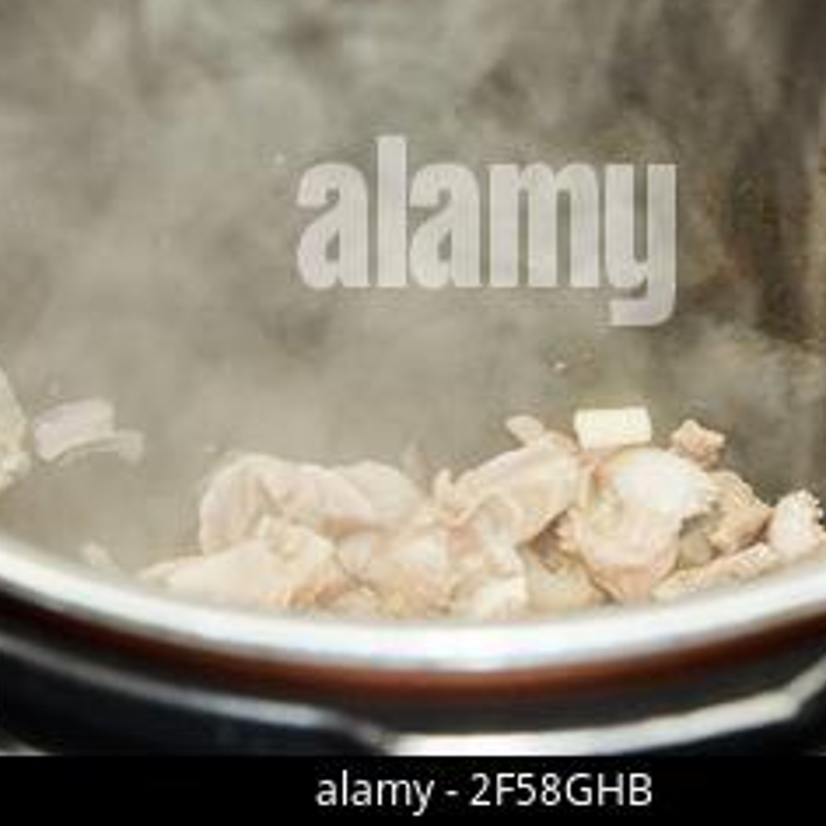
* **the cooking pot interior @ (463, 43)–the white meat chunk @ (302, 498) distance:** 77 millimetres
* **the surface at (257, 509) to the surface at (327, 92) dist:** 68 millimetres
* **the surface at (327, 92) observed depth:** 497 millimetres
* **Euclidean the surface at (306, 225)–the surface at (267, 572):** 66 millimetres
